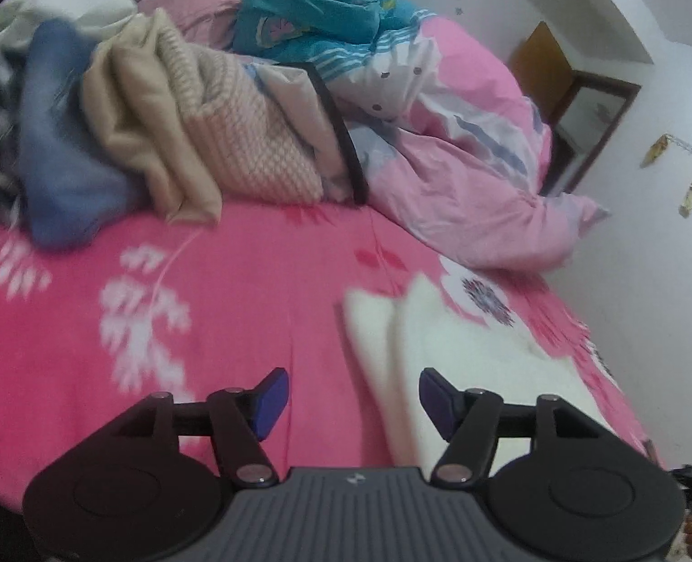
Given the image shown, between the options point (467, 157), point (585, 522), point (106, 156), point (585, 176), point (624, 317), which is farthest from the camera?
point (585, 176)

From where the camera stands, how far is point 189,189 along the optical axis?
1.043ft

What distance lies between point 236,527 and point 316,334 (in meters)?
0.26

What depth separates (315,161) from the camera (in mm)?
512

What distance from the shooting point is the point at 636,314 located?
1242mm

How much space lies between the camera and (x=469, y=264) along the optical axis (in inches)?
27.25

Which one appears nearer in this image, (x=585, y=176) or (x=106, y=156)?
(x=106, y=156)

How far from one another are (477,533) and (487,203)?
770mm

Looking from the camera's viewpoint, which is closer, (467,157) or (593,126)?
(467,157)

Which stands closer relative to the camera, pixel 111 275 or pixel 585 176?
pixel 111 275

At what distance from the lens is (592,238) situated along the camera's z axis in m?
1.64

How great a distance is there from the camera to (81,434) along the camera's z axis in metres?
0.13

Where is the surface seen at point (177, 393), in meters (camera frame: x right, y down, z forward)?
(-0.109, 0.071, 0.188)

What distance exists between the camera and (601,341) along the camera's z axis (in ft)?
4.59

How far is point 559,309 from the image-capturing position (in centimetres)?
92.3

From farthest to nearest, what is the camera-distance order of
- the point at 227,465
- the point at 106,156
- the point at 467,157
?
the point at 467,157 > the point at 106,156 > the point at 227,465

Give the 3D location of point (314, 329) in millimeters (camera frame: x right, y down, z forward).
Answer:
(-29, 45, 310)

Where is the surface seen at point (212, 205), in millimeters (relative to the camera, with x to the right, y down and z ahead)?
(-149, -85, 347)

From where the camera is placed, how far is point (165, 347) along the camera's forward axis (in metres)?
0.21

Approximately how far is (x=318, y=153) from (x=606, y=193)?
6.761 ft

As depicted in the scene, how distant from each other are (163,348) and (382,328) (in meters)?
0.20

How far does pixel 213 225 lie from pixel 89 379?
9.20 inches

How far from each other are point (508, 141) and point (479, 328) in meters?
0.56
